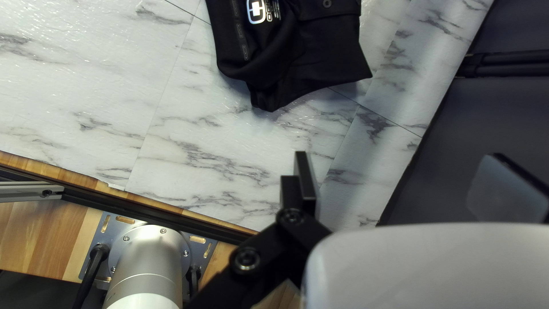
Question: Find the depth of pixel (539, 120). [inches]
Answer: 17 inches

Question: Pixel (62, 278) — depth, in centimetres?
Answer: 47 centimetres

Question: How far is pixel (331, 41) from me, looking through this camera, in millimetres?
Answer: 428 millimetres

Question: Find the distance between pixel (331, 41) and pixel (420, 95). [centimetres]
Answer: 24 centimetres

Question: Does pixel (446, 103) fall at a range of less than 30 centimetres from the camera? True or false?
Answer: False

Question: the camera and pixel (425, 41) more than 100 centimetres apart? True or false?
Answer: False

